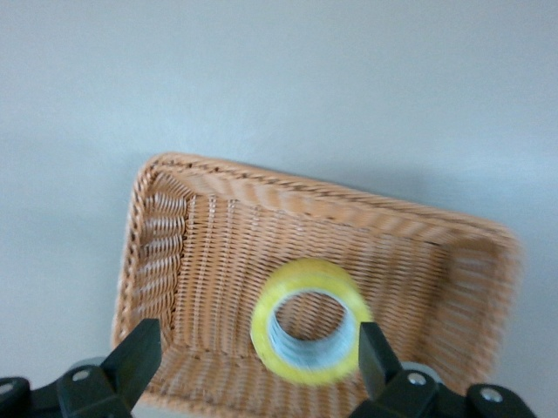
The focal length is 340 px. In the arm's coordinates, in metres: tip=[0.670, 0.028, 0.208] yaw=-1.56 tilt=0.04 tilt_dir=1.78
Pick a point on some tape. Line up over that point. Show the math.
Tape: at (304, 273)
Going straight down, the gripper lands at: (280, 253)
Gap right in the image: about 0.025 m
Gap up in the image: about -0.010 m
Image right, in the arm's axes = (cos(yaw), sin(yaw)) = (cos(-1.56), sin(-1.56)) = (0.011, -1.000)
Image up, in the arm's axes = (-sin(yaw), cos(yaw)) = (1.000, 0.011)
Move = gap right * image right + gap up * image up = 0.025 * (0.011, -1.000) + (-0.010) * (1.000, 0.011) = (-0.010, -0.025) m
Goal = tip + move = (0.670, 0.028) + (-0.010, -0.025) = (0.660, 0.003) m
Length of the move = sqrt((-0.010)^2 + (-0.025)^2) = 0.027 m
Lined up before moving (within 0.02 m)? 0.027 >= 0.02, so no
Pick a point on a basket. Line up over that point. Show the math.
Basket: at (174, 261)
Going straight down, the gripper lands at: (280, 253)
Gap right in the image: about -0.113 m
Gap up in the image: about -0.007 m
Image right, in the arm's axes = (cos(yaw), sin(yaw)) = (cos(-1.56), sin(-1.56)) = (0.011, -1.000)
Image up, in the arm's axes = (-sin(yaw), cos(yaw)) = (1.000, 0.011)
Move = gap right * image right + gap up * image up = -0.113 * (0.011, -1.000) + (-0.007) * (1.000, 0.011) = (-0.008, 0.113) m
Goal = tip + move = (0.670, 0.028) + (-0.008, 0.113) = (0.662, 0.141) m
Length of the move = sqrt((-0.008)^2 + 0.113^2) = 0.113 m
Lined up before moving (within 0.02 m)? 0.113 >= 0.02, so no
